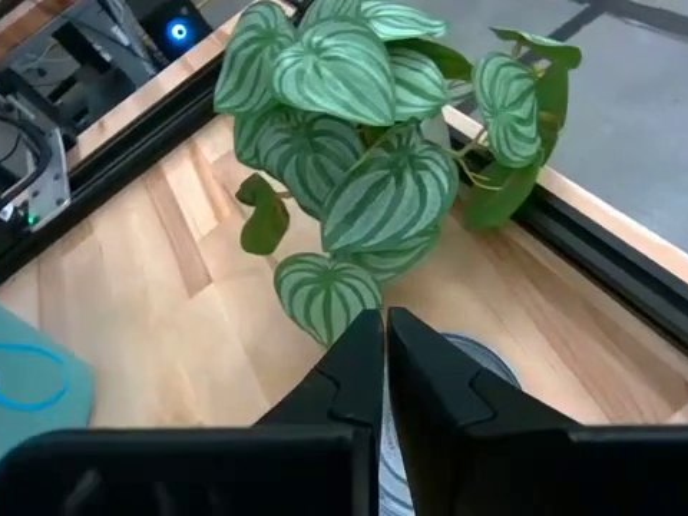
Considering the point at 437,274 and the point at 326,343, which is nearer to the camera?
the point at 326,343

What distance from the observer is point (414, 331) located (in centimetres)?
9.0

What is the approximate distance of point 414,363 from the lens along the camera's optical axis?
0.077 meters

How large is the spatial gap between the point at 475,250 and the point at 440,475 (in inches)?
8.95

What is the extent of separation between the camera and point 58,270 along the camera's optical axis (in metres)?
0.460

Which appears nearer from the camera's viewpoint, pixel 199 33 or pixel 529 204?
pixel 529 204

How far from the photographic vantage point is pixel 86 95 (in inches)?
97.49

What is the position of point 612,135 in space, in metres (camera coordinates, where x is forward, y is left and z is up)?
(1.285, -0.748, 0.341)

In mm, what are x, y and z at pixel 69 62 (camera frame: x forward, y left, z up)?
(2923, 1730, 1233)

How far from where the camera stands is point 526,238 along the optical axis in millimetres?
271

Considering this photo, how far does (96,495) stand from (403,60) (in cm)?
21.9

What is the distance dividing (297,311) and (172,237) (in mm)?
213

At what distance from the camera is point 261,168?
26.5cm

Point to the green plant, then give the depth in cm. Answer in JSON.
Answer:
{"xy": [364, 131], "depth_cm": 21.9}

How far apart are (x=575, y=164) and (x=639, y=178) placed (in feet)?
0.539

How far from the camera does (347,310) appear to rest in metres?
0.238

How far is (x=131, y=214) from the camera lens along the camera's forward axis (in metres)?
0.460

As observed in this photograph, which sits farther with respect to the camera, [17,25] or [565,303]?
[17,25]
